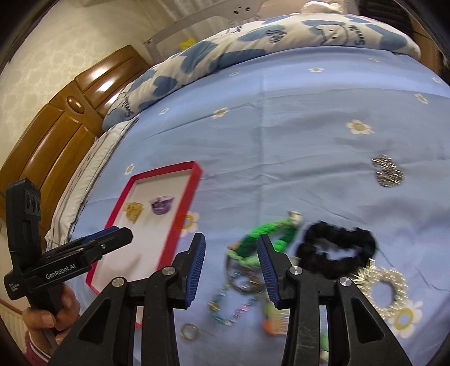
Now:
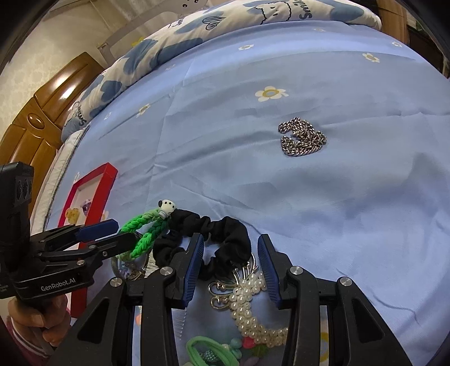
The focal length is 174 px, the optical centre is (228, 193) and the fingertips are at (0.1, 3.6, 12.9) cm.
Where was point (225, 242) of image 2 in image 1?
[359, 247]
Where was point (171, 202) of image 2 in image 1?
[301, 213]
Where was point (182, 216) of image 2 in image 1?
[326, 227]
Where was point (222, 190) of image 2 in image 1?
[344, 207]
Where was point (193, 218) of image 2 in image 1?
[333, 229]
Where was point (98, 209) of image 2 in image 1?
[185, 209]
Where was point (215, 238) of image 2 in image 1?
[350, 244]
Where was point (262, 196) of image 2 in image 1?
[372, 215]
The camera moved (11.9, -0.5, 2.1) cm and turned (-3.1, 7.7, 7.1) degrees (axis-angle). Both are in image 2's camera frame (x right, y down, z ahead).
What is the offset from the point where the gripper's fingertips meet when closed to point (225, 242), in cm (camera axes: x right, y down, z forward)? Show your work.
Same point in image 1: (359, 247)
Lens distortion: too large to triangulate
Depth by eye ≈ 12.2 cm
Right of the camera ≈ -0.2 cm
Down from the camera ≈ 3.6 cm
Offset = (right, down, depth) − fingertips = (-0.2, 3.6, 12.2) − (0.1, 3.6, 12.9) = (-0.3, 0.0, -0.7) cm
Between the fingers? yes
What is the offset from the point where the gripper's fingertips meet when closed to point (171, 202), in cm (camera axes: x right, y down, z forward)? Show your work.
Same point in image 1: (301, 213)
Lens distortion: small
Without the rotation = (301, 213) rotated by (3.1, -7.7, -7.1) degrees = (276, 196)
Shift in x = 276 − 171 = 105 px
Pixels from centre = 276 − 228 = 48 px
Depth = (focal length × move right − pixels from centre × move ahead) / shift = (174 × 11.9 − 48 × 2.1) / 105 = (2070.6 − 100.8) / 105 = 1969.8 / 105 = 18.8 cm
Right of the camera ≈ -6.4 cm
Down from the camera ≈ 1.0 cm
Offset = (right, down, depth) − fingertips = (-6.4, 1.0, 18.8) − (0.1, 3.6, 12.9) = (-6.5, -2.6, 5.9) cm
Between the fingers? no
